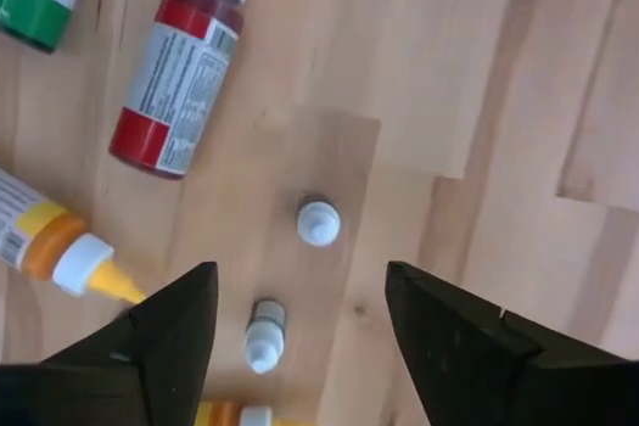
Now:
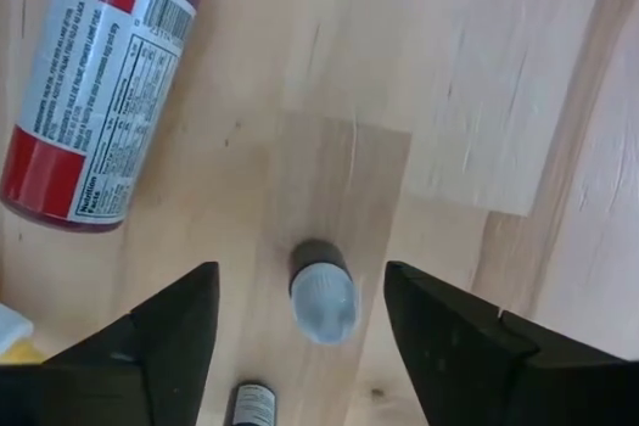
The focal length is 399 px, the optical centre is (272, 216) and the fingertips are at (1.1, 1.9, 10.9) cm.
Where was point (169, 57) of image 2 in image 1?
[222, 66]
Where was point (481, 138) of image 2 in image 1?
[428, 124]
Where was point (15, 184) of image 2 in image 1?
[122, 144]
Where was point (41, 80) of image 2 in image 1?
[147, 78]
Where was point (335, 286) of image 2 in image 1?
[329, 223]
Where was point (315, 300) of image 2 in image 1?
[315, 231]
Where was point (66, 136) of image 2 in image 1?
[159, 114]
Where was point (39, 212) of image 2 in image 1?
[138, 161]
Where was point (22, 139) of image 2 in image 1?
[129, 115]
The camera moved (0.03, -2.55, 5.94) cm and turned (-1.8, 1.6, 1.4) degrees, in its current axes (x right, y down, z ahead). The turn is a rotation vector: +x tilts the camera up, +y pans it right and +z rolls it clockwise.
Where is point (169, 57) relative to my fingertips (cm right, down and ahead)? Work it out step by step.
Same point in image 1: (222, 66)
Lens distortion: small
With the camera's turn undone = (222, 66) rotated by (1.8, -1.6, -1.4) degrees = (206, 52)
Disparity in x = 206 − 169 = 37 px
Pixels from centre = 206 − 272 = -66 px
Depth = (focal length × move right − pixels from centre × move ahead) ÷ disparity = (399 × 0.03 − (-66) × 5.94) ÷ 37 = (11.97 − (-392.04)) ÷ 37 = 404.01 ÷ 37 = 10.9 cm
Right of the camera = (x − centre x) × depth ÷ focal length = (169 − 272) × 10.9 ÷ 399 = -2.8 cm
Down from the camera = (y − centre y) × depth ÷ focal length = (57 − 216) × 10.9 ÷ 399 = -4.3 cm
Offset = (right, down, depth) − fingertips = (-2.8, -4.3, 10.9) − (1.1, 1.9, 10.9) = (-3.9, -6.2, 0.0) cm
Between the fingers? no
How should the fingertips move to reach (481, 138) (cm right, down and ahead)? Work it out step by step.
Same point in image 1: (428, 124)
Lens distortion: small
With the camera's turn undone = (428, 124) rotated by (1.8, -1.6, -1.4) degrees = (414, 108)
Disparity in x = 414 − 481 = -67 px
Pixels from centre = 414 − 272 = 142 px
Depth = (focal length × move right − pixels from centre × move ahead) ÷ disparity = (399 × 0.03 − 142 × 5.94) ÷ (-67) = (11.97 − 843.48) ÷ (-67) = -831.51 ÷ (-67) = 12.4 cm
Right of the camera = (x − centre x) × depth ÷ focal length = (481 − 272) × 12.4 ÷ 399 = 6.5 cm
Down from the camera = (y − centre y) × depth ÷ focal length = (138 − 216) × 12.4 ÷ 399 = -2.4 cm
Offset = (right, down, depth) − fingertips = (6.5, -2.4, 12.4) − (1.1, 1.9, 10.9) = (5.4, -4.3, 1.5) cm
Between the fingers? no
